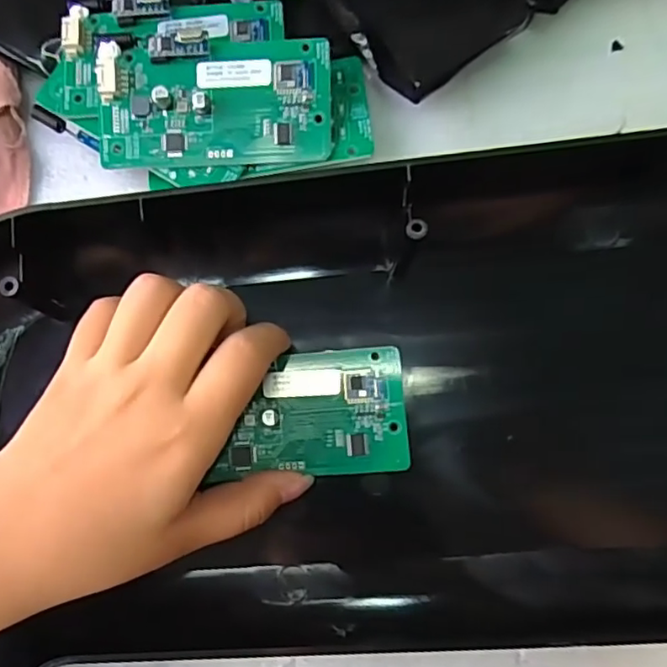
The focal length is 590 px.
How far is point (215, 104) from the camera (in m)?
0.229
